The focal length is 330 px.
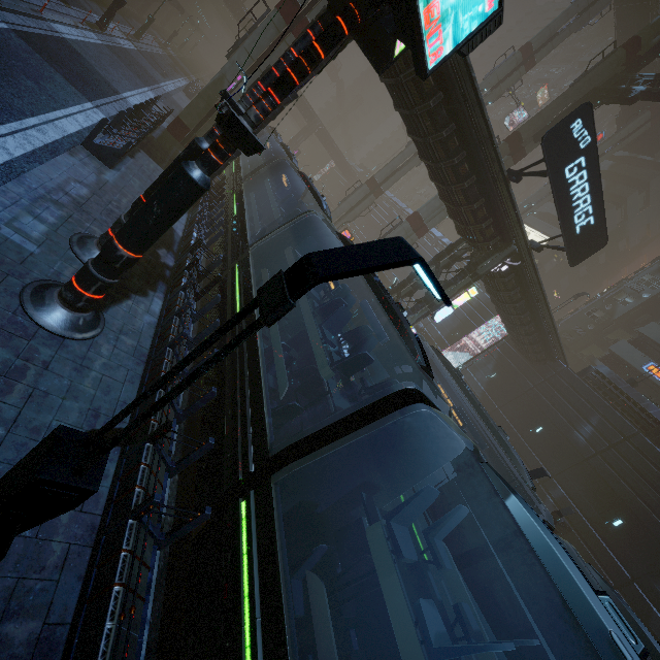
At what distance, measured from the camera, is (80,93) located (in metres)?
13.5

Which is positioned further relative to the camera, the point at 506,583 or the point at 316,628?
the point at 506,583

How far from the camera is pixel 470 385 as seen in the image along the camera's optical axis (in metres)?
29.6

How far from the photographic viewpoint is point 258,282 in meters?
11.0

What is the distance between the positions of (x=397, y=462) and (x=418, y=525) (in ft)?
18.5

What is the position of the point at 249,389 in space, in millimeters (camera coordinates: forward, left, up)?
(7020, 1722, -1261)

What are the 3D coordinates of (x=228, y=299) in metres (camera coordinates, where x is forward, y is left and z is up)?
(10.41, 3.20, 0.96)

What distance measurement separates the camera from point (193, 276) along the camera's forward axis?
889 centimetres

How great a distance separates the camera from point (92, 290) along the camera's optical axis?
6176 millimetres

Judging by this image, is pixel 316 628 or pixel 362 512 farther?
pixel 362 512

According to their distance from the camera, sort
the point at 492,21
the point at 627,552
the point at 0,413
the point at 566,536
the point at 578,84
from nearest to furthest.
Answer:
the point at 0,413
the point at 492,21
the point at 627,552
the point at 566,536
the point at 578,84

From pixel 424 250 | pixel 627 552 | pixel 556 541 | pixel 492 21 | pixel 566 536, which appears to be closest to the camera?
pixel 556 541

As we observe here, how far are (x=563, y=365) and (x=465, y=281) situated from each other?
42.9 ft

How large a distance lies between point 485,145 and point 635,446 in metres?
20.9

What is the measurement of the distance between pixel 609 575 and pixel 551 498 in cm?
445

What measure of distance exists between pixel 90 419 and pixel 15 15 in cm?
1785

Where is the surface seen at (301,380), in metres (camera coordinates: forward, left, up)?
(9.35, 0.80, -1.42)

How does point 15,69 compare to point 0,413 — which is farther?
point 15,69

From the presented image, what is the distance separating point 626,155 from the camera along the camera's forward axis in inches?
1831

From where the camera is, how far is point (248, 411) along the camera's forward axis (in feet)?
21.5

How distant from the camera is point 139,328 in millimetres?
7953

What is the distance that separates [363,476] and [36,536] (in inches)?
179

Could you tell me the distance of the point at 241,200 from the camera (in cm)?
1630
